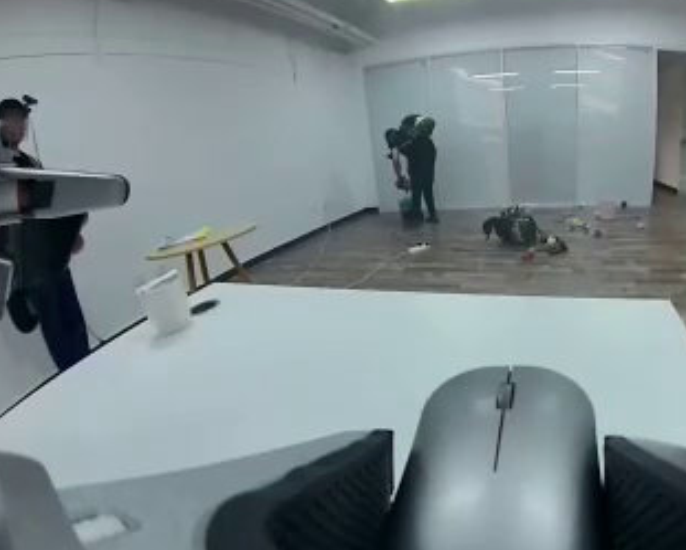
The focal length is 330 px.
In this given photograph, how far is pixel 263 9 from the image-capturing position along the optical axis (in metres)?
3.373

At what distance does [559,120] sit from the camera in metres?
3.388

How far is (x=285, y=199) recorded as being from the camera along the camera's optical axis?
13.120 feet

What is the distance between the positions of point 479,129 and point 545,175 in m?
1.096

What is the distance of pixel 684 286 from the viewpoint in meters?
1.314

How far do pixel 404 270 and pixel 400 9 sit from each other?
386.6 cm

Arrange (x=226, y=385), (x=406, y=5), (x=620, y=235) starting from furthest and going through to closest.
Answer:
(x=406, y=5) → (x=620, y=235) → (x=226, y=385)

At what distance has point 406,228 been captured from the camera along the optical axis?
3931 mm

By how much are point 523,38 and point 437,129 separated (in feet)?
5.432

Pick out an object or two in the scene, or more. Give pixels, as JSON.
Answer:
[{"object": "dark grey computer mouse", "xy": [497, 537]}, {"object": "person", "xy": [413, 171]}, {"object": "white cup", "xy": [166, 299]}]

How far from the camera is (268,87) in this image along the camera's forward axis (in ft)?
11.889

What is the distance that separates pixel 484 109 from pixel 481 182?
98.9 cm

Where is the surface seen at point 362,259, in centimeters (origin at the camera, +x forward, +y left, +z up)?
(315.4, -17.4, 14.0)

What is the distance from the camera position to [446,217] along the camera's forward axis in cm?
410.3

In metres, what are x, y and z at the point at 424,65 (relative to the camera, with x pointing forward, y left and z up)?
(4.161, -0.889, 2.873)

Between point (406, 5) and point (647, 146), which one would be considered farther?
point (406, 5)

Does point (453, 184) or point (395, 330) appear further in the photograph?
point (453, 184)

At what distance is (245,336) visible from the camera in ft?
1.623
